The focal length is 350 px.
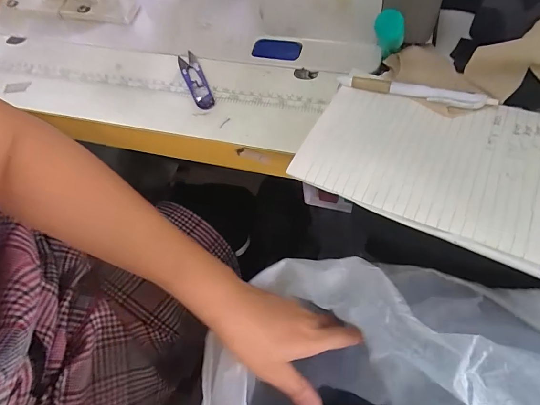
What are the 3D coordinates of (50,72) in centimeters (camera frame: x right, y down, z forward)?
(-24.2, -14.4, 41.3)

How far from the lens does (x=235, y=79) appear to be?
363 millimetres

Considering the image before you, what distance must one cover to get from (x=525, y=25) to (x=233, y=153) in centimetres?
29.5

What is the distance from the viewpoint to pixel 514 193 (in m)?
0.251

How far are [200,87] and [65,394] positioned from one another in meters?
0.326

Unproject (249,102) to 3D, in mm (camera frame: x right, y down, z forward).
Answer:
(-19, -97, 346)

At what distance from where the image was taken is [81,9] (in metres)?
0.447

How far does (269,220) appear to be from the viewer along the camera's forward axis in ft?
1.816

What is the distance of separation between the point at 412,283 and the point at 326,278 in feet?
0.318

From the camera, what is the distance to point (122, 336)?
0.391 meters

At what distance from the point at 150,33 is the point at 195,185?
208 mm

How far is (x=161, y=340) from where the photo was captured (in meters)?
0.419

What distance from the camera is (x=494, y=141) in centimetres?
27.8

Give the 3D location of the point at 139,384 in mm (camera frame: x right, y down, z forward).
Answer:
(-142, 200, 399)

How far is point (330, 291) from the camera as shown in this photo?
328 mm

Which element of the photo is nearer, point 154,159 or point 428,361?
point 428,361

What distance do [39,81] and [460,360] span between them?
487 mm

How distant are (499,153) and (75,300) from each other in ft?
1.403

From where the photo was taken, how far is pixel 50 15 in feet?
1.531

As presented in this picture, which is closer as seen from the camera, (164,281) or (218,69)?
(164,281)

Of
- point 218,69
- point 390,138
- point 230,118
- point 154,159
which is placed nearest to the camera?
point 390,138

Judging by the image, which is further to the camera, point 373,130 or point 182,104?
point 182,104

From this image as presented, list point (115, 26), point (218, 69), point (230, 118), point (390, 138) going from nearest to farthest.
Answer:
point (390, 138) < point (230, 118) < point (218, 69) < point (115, 26)
